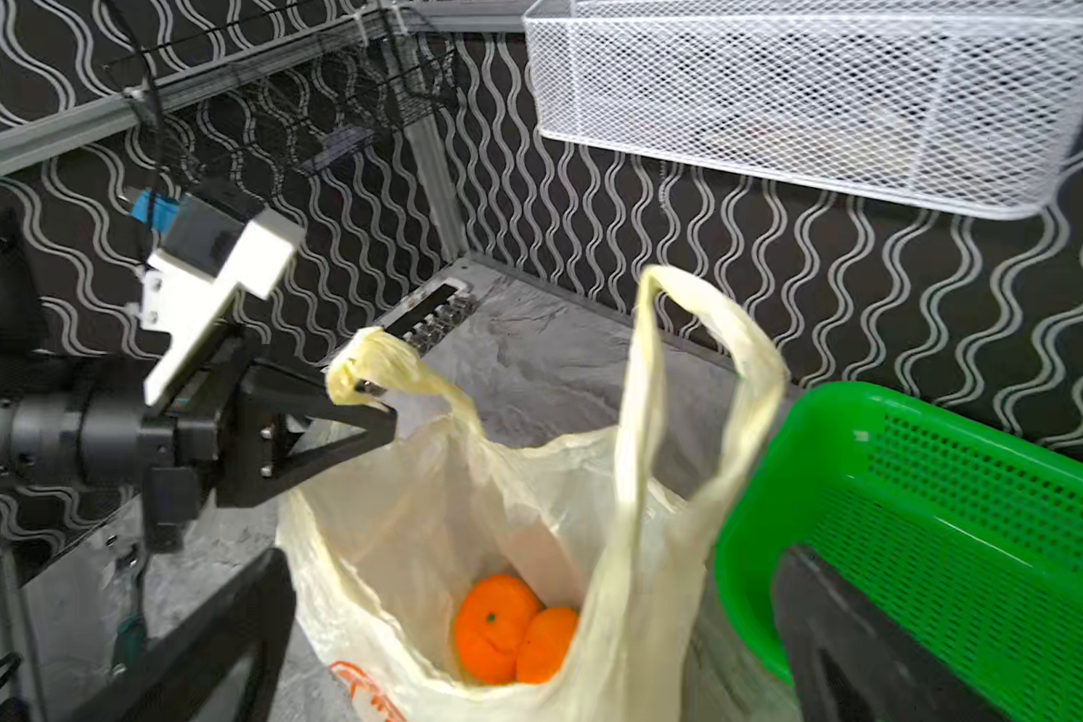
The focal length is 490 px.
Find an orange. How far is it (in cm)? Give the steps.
Position in the image: (499, 609)
Edges: (457, 614), (523, 639)
Span in pixels = sqrt((523 - 457)^2 + (639 - 614)^2) = 71 px
True span ≈ 5.8 cm
Distance = focal length * true span / span in pixels = 490 * 5.8 / 71 = 40.0 cm
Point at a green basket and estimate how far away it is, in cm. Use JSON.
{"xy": [1075, 588], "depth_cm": 39.8}
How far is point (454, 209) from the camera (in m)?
0.942
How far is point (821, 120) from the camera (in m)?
0.333
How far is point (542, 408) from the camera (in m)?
0.634
